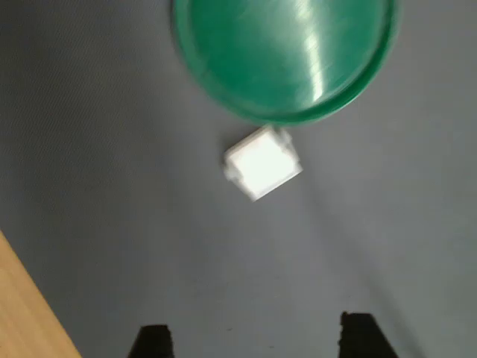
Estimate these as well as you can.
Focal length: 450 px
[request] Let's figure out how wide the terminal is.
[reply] 33 millimetres
